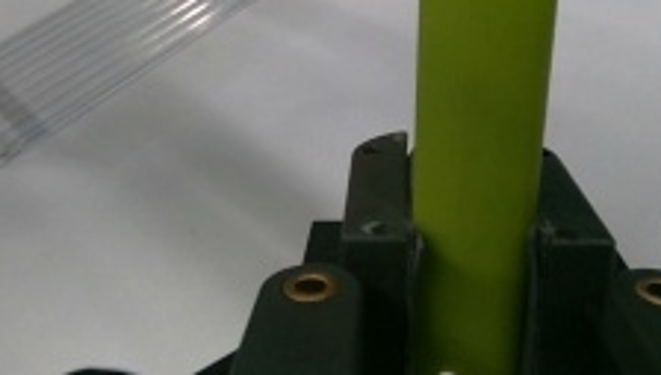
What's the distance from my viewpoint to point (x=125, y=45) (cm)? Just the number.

31

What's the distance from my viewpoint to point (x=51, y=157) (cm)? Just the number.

27

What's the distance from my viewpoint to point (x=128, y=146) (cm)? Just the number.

26

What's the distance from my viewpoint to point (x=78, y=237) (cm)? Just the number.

23

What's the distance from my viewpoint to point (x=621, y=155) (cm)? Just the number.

20

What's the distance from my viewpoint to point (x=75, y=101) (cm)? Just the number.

29

